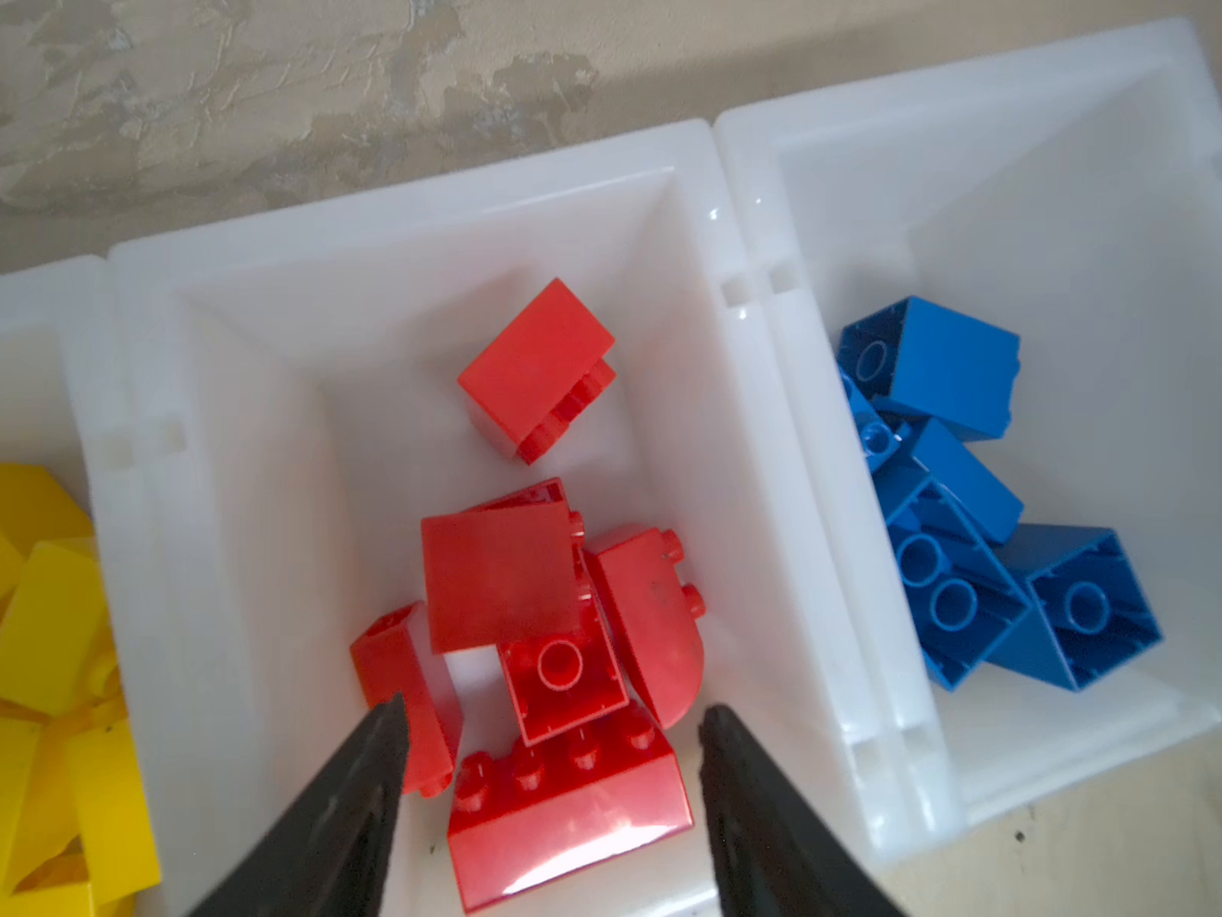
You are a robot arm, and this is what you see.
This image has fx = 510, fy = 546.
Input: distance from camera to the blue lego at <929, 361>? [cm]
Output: Roughly 15.4 cm
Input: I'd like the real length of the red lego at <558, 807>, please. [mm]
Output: Roughly 62 mm
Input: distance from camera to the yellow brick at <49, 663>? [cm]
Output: Roughly 11.6 cm
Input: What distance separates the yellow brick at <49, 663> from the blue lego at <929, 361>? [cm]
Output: Roughly 24.1 cm
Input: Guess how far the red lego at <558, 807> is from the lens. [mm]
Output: Roughly 134 mm
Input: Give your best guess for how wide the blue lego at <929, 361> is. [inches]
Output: Roughly 1.3 in
